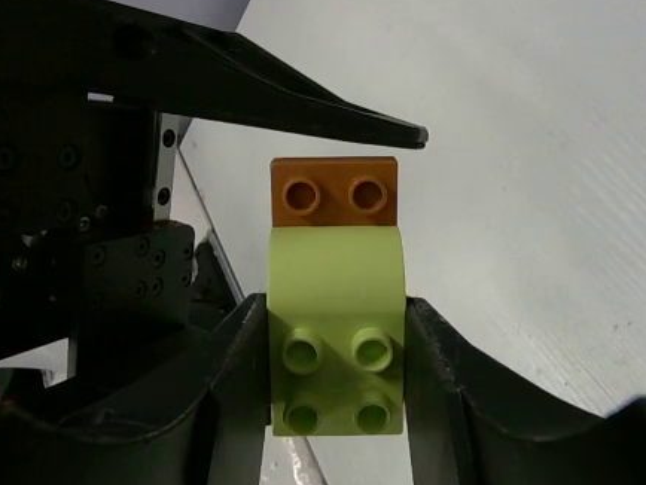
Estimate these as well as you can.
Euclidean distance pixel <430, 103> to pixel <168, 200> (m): 0.267
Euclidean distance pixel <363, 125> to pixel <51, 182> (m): 0.083
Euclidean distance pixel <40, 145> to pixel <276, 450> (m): 0.429
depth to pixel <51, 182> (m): 0.153
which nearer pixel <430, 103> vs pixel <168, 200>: pixel <168, 200>
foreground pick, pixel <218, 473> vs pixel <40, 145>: pixel <218, 473>
